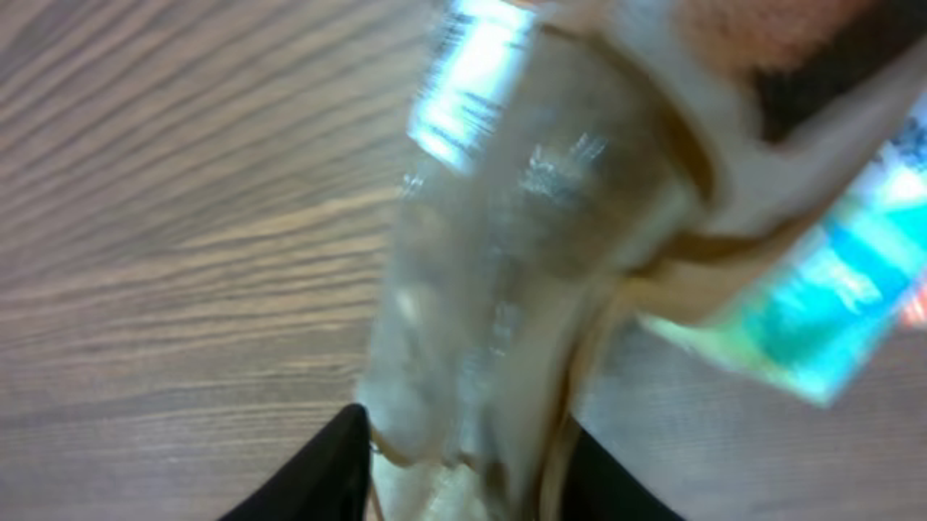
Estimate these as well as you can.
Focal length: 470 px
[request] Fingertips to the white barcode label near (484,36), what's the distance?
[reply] 11.8 cm, roughly.
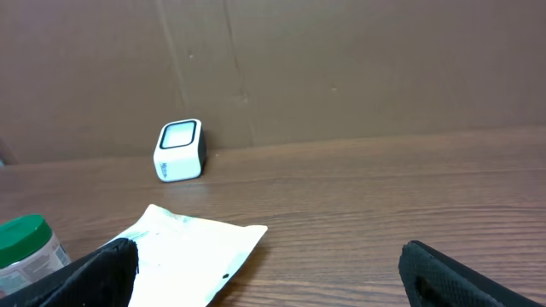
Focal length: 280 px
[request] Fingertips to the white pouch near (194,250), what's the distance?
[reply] 26.6 cm, roughly.
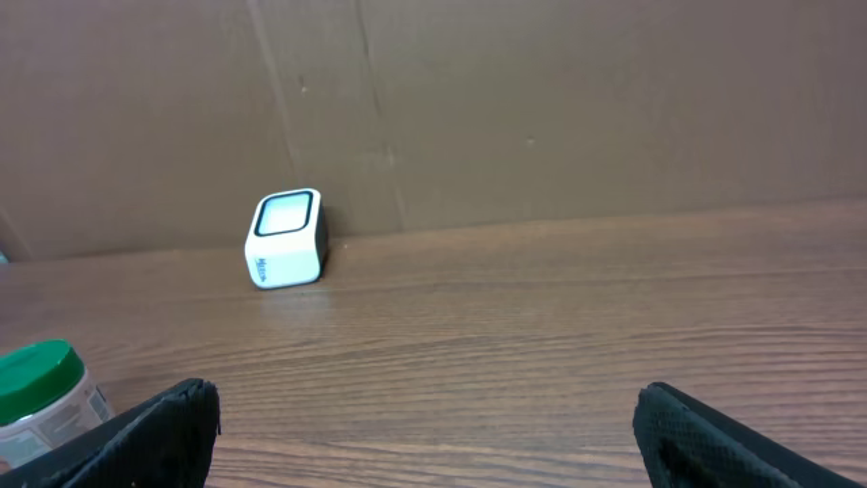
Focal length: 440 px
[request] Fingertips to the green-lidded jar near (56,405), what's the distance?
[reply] 36.4 cm, roughly.
